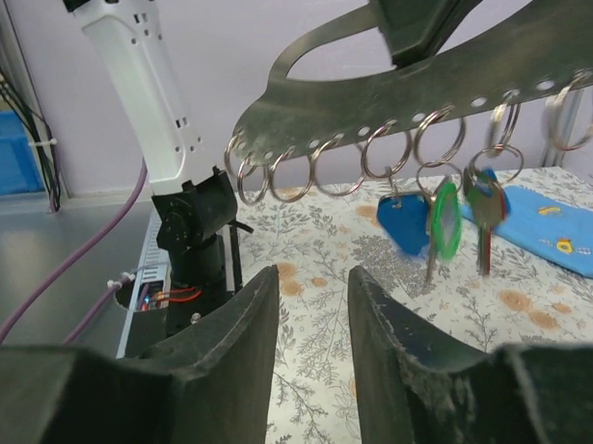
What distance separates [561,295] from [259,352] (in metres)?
0.556

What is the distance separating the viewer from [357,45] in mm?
733

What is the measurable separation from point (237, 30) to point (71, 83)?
11.20 inches

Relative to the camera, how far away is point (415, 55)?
156 mm

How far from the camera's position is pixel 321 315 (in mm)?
501

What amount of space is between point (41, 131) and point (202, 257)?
417mm

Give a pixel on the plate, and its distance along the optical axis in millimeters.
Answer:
(442, 75), 147 millimeters

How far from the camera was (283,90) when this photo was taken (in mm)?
185

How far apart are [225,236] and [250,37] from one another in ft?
1.112

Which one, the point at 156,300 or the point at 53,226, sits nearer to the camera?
the point at 156,300

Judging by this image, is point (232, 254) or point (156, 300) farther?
point (232, 254)

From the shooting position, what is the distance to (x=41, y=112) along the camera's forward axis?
2.318 ft

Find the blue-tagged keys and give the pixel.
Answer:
(404, 222)

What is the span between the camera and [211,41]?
2.287 feet

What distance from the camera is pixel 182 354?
0.238 ft

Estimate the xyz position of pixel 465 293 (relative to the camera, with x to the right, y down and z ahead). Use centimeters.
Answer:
(21.8, 9.2, 52.8)

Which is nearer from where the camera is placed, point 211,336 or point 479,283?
point 211,336

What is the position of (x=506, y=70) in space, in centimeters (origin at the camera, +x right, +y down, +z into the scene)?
(7.0, -5.0, 13.5)

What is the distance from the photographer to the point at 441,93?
14.3 cm
